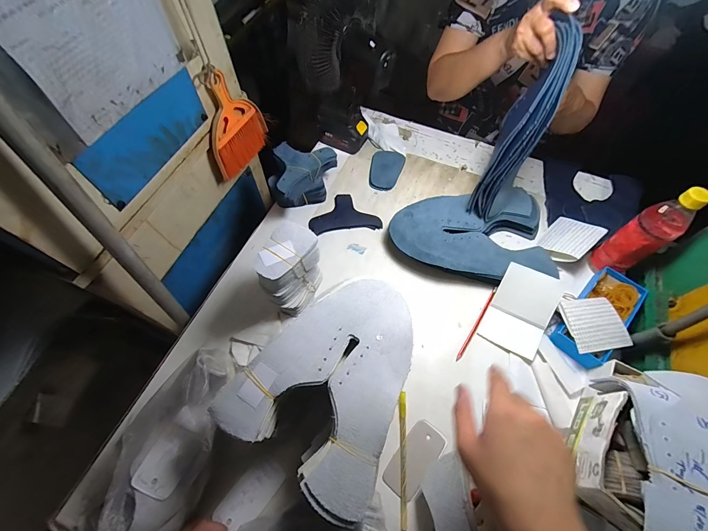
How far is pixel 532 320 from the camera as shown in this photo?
22.69 inches

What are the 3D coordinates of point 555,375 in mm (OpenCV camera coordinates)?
(339, 185, 536)

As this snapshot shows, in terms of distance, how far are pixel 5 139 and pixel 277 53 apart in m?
1.152

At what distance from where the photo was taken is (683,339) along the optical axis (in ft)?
1.547

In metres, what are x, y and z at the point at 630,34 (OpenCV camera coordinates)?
(0.588, -0.492, 0.675)

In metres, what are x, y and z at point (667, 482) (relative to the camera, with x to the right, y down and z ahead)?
(0.321, 0.222, 0.325)

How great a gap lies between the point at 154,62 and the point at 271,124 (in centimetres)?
111.4

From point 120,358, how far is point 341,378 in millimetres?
622

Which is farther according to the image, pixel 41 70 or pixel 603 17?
pixel 603 17

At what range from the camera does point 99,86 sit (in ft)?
1.297

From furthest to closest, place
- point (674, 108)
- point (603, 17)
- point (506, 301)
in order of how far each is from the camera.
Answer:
point (674, 108)
point (603, 17)
point (506, 301)

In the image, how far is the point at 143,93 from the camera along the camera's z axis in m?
0.456

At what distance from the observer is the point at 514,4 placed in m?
0.698

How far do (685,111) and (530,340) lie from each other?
63.28 inches

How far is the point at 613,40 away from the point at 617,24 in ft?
0.087

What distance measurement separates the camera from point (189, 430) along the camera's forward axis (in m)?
0.440

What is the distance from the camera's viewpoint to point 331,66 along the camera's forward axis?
61.5 cm

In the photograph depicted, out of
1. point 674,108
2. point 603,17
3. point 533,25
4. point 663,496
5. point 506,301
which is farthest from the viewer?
point 674,108

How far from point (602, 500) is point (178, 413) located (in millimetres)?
524

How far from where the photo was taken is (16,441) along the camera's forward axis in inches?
24.04

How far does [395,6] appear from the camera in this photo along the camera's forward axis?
1.728m

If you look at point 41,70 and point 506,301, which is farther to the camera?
point 506,301
